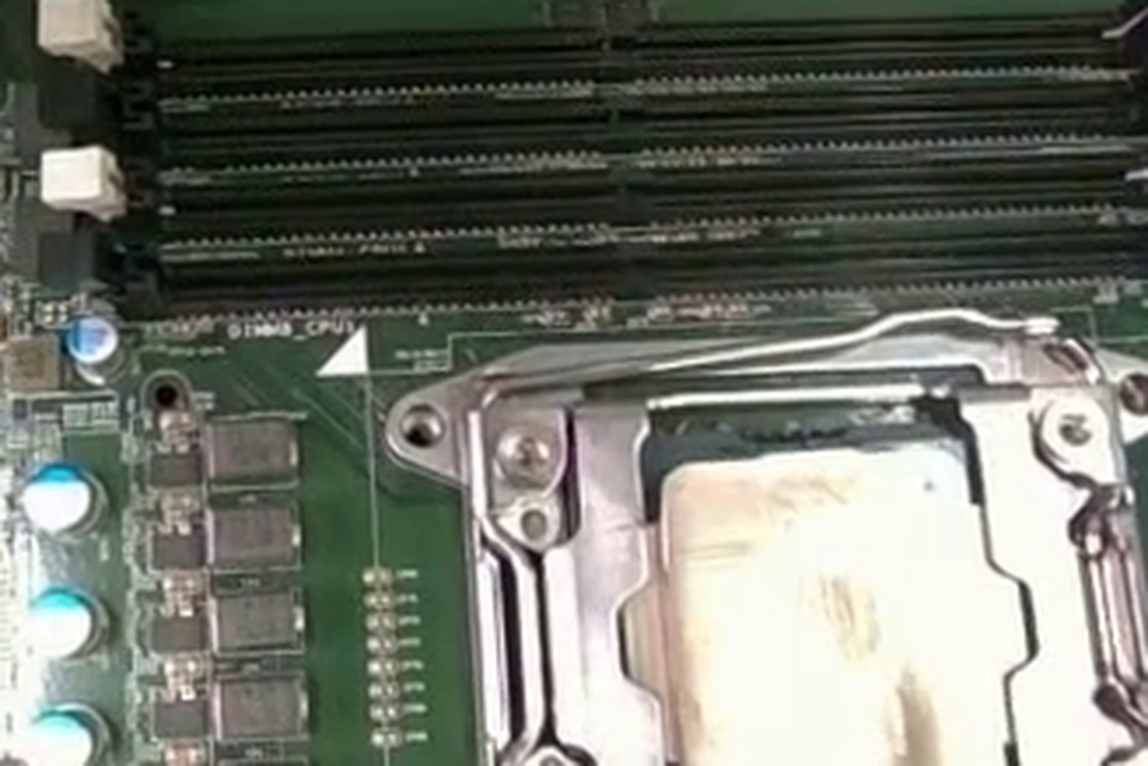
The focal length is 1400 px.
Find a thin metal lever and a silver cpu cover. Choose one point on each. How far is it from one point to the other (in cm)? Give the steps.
Thin metal lever: at (817, 341), depth ≈ 17.9 cm
Silver cpu cover: at (568, 624), depth ≈ 16.7 cm
Gap across the image ≈ 4.8 cm
Depth gap = 17.9 − 16.7 = 1.2 cm
Distance = √(gap across the image² + depth gap²) = √(4.8² + 1.2²) = 4.9 cm
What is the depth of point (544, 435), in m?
0.172
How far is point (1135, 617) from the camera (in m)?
0.169
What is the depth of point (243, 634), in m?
0.165
